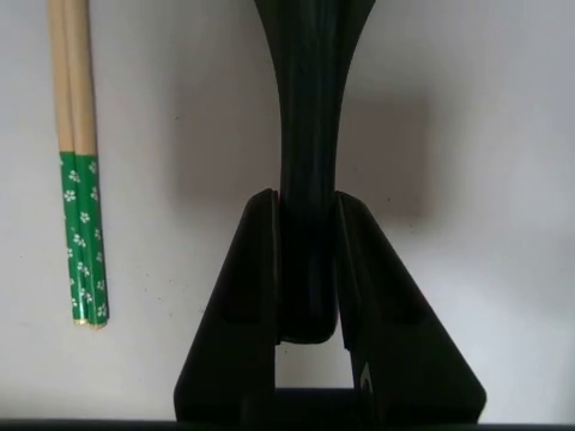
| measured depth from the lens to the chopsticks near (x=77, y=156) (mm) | 156 |
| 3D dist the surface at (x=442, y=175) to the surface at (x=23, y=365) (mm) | 215 |
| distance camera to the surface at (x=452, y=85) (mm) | 157 |
